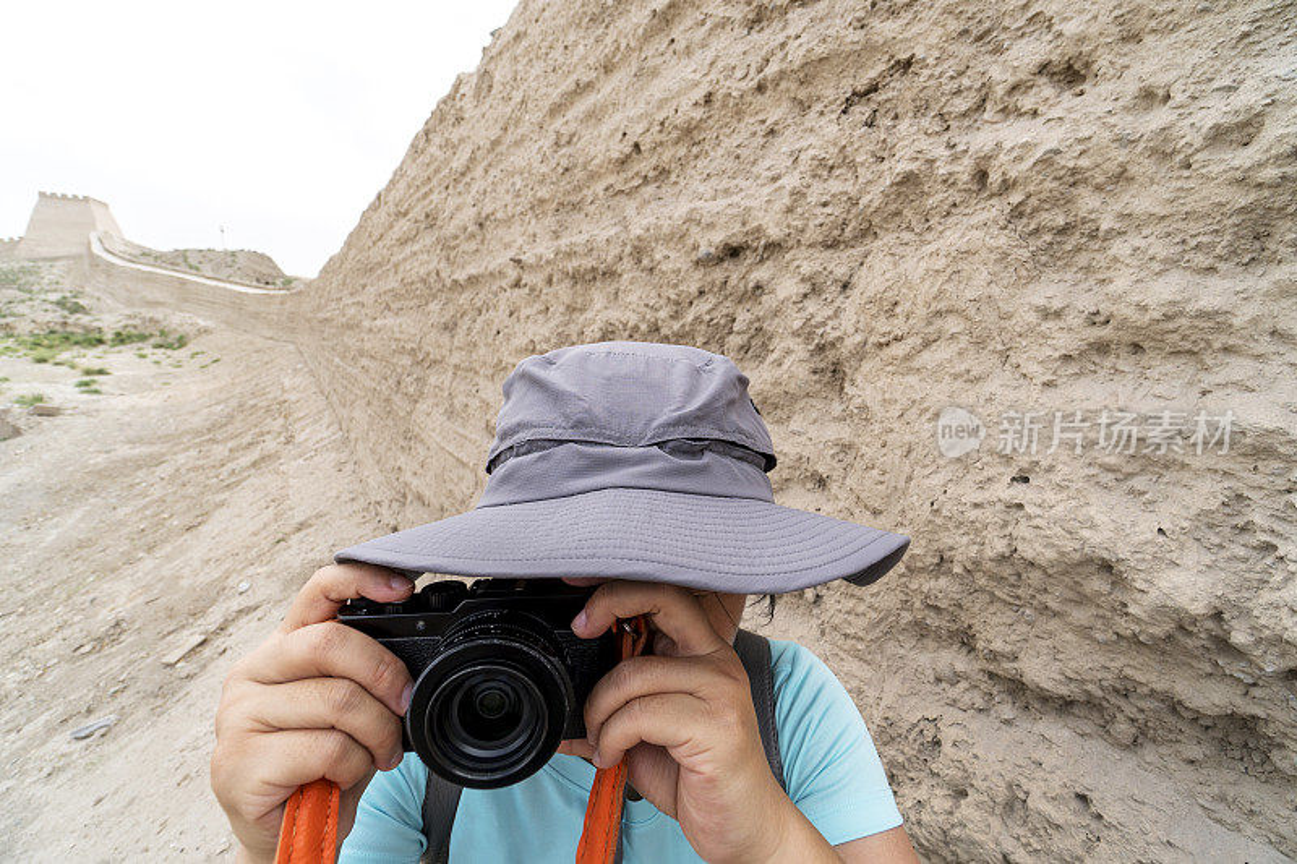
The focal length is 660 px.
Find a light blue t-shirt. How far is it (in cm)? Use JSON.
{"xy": [650, 835], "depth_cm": 43.1}
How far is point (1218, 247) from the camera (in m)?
0.41
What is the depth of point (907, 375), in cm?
56.0
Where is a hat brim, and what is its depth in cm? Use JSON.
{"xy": [646, 542], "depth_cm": 31.6}
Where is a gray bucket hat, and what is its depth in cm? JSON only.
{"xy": [636, 483], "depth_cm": 37.1}
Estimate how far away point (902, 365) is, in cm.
56.3
